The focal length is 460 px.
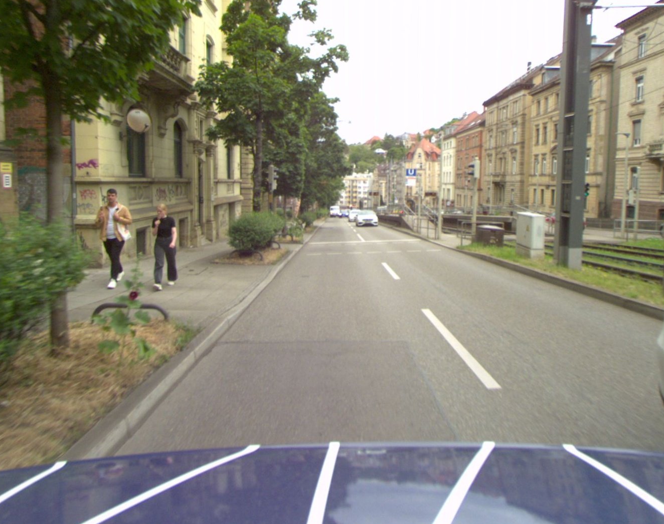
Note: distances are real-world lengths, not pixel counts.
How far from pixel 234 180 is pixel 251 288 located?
14.9 meters

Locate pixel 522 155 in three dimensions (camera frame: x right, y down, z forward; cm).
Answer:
(2411, -1357, 5645)

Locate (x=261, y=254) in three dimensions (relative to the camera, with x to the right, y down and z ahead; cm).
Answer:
(-208, -27, 1360)

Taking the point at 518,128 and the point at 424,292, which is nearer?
the point at 424,292

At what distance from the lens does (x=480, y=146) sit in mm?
72814

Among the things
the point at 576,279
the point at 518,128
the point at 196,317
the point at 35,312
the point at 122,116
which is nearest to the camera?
the point at 35,312

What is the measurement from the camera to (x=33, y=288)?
278cm

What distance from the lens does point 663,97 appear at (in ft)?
104

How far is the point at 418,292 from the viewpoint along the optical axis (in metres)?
9.20

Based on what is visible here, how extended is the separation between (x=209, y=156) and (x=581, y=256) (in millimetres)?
16451

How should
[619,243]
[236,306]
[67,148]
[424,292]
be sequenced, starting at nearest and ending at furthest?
[619,243]
[236,306]
[424,292]
[67,148]

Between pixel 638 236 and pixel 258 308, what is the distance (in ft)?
20.1

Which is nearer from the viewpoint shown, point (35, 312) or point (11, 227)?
point (35, 312)

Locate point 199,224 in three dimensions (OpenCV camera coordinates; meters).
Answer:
(-4.88, -1.42, 16.84)

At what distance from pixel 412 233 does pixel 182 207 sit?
50.3 ft

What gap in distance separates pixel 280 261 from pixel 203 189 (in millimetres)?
6720

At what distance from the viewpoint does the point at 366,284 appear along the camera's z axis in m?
10.5

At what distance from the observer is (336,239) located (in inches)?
967

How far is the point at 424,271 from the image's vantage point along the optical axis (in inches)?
474

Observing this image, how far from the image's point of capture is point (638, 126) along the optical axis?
34548mm

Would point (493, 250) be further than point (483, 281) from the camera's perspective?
Yes

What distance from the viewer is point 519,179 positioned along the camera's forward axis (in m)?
57.6

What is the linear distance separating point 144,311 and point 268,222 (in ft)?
17.8
